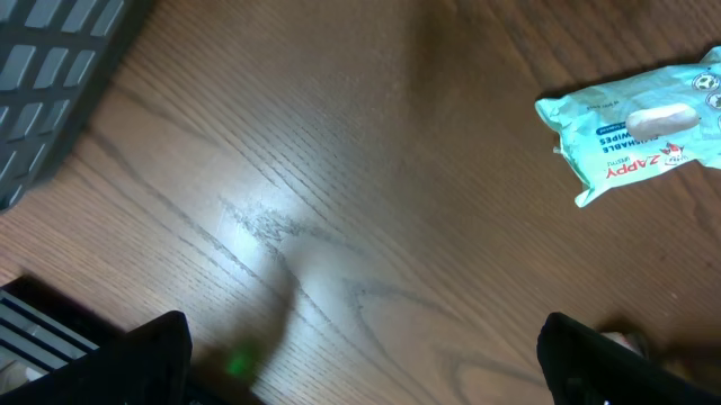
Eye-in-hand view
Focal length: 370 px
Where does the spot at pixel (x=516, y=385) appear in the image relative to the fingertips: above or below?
Below.
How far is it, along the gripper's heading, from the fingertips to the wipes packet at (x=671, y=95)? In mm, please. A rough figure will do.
177 millimetres.
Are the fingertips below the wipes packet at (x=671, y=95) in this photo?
Yes.
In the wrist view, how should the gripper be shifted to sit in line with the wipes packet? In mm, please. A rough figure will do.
Right 205 millimetres, up 31 millimetres.
